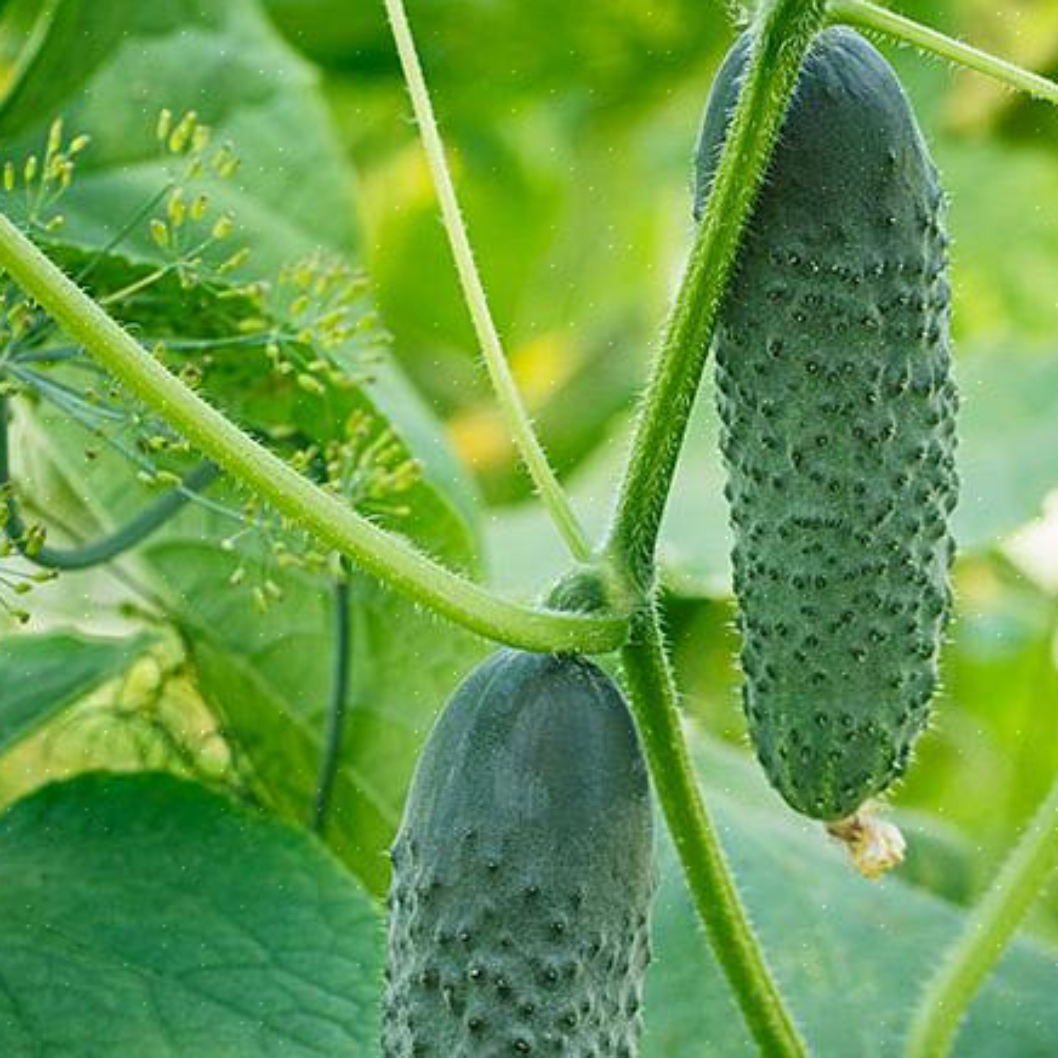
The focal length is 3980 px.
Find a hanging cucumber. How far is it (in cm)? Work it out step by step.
Location: (840, 428)
Edge pixels: (833, 27), (840, 814)
Apparent span = √((840 - 833)² + (814 - 27)²) = 787 px
Actual span ≈ 11.0 cm
Depth = focal length × actual span / apparent span = 3980 × 11.0 / 787 = 55.6 cm
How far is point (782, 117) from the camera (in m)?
0.560
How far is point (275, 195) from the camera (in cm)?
77.5
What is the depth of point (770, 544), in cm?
55.8
